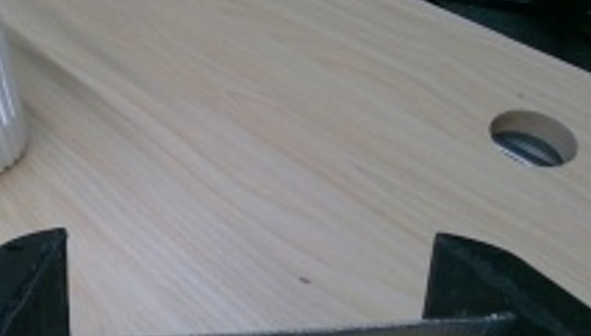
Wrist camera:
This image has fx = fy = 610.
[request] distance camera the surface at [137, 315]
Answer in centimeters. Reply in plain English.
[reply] The camera is separated from the surface at [137, 315] by 28.0 cm.
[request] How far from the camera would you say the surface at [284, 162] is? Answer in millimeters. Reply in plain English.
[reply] In this image, the depth of the surface at [284, 162] is roughly 362 mm.
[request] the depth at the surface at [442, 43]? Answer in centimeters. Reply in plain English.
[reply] Seen from the camera, the surface at [442, 43] lies at a depth of 46.1 cm.
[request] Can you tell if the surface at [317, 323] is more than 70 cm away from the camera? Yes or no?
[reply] no
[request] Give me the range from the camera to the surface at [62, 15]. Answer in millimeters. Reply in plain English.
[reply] In this image, the depth of the surface at [62, 15] is roughly 448 mm.
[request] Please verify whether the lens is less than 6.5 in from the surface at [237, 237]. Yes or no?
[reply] no
